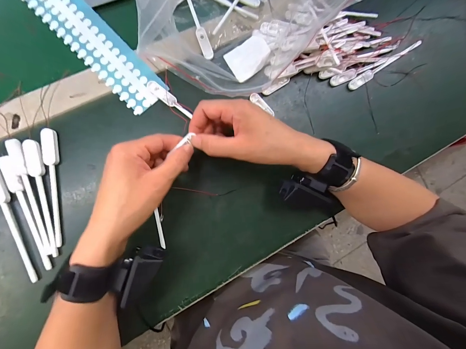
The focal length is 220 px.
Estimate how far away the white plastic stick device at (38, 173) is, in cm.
26.7
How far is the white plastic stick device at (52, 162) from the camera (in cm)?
27.1
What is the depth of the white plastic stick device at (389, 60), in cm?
34.7
